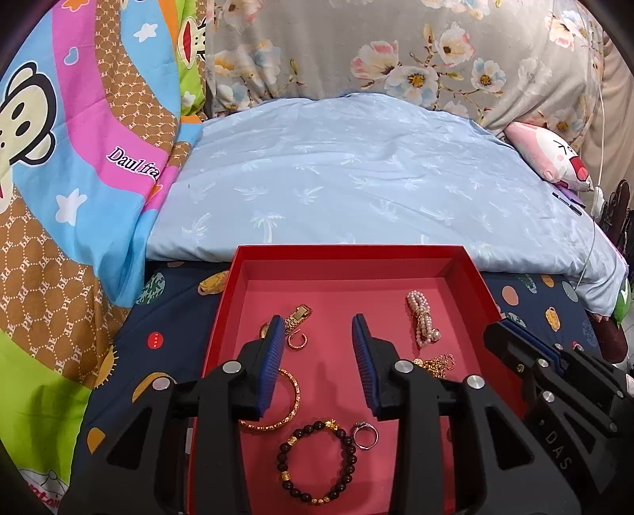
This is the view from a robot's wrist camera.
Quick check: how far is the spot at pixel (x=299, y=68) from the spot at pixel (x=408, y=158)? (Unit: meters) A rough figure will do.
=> ~0.63 m
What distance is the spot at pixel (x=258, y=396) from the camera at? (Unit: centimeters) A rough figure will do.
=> ~7 cm
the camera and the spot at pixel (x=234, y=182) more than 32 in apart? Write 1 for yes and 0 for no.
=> 0
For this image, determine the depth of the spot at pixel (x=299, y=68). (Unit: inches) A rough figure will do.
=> ~28 in
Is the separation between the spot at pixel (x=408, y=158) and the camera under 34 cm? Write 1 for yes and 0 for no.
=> 0
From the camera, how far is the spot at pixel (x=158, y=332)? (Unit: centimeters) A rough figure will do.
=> ~21 cm
